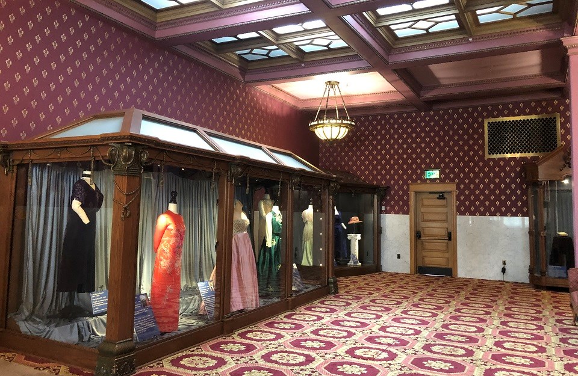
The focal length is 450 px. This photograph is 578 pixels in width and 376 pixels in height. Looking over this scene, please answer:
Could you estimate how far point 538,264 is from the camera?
8.54m

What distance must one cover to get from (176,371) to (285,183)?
9.58 ft

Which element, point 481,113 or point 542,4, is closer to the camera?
point 542,4

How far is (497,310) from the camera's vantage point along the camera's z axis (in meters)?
6.45

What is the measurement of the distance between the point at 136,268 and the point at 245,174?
5.73 feet

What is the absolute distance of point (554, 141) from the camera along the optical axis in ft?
30.5

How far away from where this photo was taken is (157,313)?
410 centimetres

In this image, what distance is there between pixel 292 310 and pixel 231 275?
154cm

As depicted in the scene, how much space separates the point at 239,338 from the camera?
470cm

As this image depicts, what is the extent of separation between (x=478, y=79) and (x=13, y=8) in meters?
7.93

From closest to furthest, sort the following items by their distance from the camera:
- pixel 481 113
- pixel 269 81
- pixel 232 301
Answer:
pixel 232 301
pixel 269 81
pixel 481 113

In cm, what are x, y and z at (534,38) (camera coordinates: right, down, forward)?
(357, -218, 654)

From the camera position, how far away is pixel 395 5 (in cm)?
561

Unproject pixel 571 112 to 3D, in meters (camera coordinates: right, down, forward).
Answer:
(3.80, -1.02, 6.03)

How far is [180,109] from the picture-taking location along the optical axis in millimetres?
7199

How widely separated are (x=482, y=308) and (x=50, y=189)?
19.2 ft

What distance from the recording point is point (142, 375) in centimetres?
358

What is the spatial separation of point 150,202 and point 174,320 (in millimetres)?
1170

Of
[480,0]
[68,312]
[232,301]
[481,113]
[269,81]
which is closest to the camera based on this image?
[68,312]

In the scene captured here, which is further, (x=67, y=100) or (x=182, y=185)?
(x=67, y=100)

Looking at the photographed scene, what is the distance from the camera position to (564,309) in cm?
657

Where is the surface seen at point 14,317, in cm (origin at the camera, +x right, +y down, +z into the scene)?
(-259, 122, 423)

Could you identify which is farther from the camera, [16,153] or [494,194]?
[494,194]
